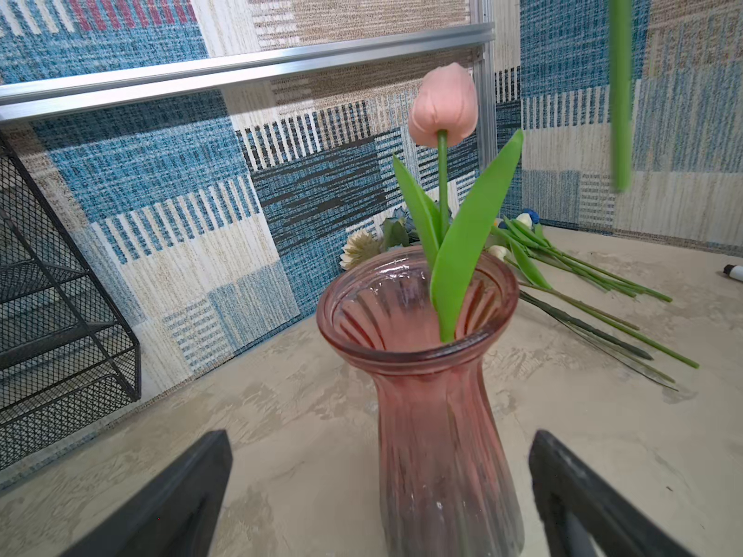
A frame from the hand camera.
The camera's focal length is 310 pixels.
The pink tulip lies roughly 14.6 centimeters from the fingertips.
